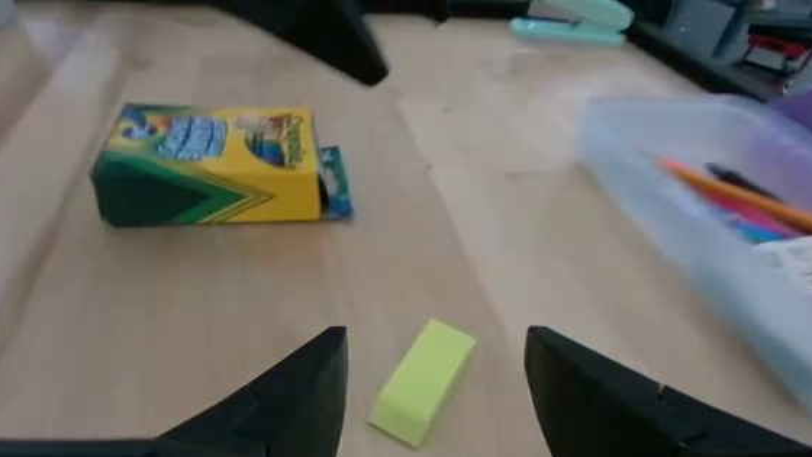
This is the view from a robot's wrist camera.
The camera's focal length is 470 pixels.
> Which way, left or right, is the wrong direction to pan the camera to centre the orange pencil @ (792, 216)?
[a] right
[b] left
b
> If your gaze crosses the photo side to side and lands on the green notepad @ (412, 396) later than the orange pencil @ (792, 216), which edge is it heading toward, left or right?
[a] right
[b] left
b
